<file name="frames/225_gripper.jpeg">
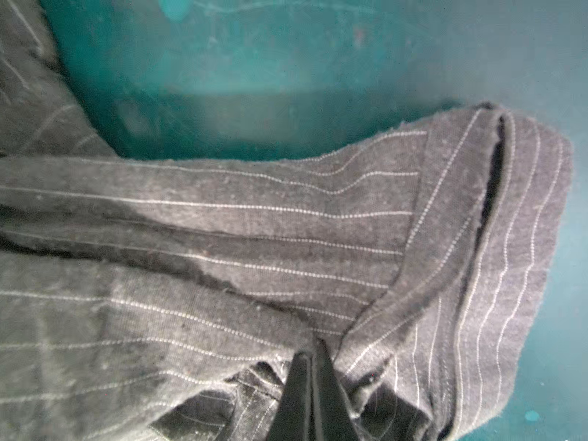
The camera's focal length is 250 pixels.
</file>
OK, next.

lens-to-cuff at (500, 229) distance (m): 0.091
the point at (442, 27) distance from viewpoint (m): 0.080
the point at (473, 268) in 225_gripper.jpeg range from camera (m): 0.095
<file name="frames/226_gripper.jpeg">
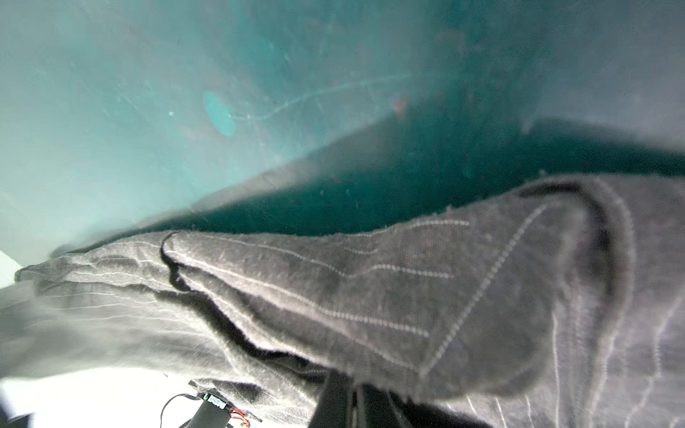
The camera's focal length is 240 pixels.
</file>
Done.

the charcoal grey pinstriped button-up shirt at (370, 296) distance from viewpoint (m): 0.076
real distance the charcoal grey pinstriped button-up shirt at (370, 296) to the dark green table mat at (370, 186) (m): 0.034
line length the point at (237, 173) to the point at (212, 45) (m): 0.045
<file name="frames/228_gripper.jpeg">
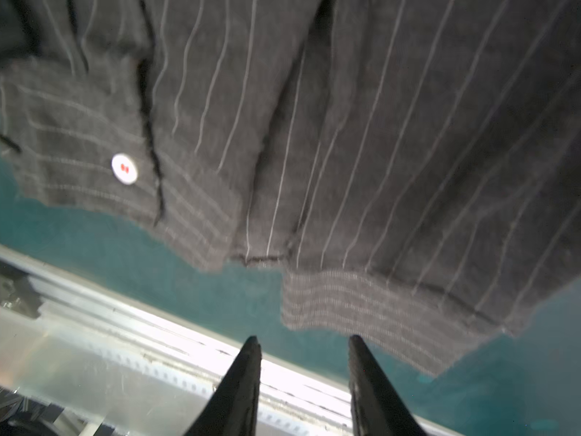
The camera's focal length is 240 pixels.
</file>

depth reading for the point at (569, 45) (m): 0.061
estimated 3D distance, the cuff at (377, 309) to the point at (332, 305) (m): 0.023
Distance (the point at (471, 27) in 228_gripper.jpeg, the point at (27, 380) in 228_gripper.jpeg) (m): 0.777
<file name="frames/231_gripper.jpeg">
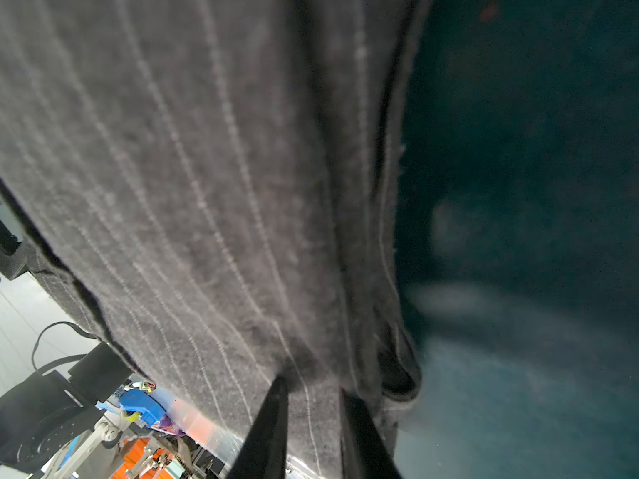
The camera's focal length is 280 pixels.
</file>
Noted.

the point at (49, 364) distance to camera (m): 0.354
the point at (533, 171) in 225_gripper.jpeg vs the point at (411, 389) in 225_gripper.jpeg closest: point at (533, 171) in 225_gripper.jpeg
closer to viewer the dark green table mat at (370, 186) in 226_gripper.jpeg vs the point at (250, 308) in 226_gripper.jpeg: dark green table mat at (370, 186) in 226_gripper.jpeg
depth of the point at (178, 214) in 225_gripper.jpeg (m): 0.104
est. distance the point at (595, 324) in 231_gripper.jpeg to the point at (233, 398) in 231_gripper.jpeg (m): 0.111
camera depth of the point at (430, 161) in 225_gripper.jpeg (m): 0.090
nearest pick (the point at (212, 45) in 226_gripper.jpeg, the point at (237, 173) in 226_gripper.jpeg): point at (212, 45) in 226_gripper.jpeg
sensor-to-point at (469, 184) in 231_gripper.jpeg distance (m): 0.063
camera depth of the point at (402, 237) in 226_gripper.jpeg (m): 0.080
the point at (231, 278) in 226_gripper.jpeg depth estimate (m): 0.113
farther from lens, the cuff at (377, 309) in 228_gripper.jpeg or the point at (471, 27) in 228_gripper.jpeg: cuff at (377, 309) in 228_gripper.jpeg
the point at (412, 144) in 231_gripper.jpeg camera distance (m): 0.064
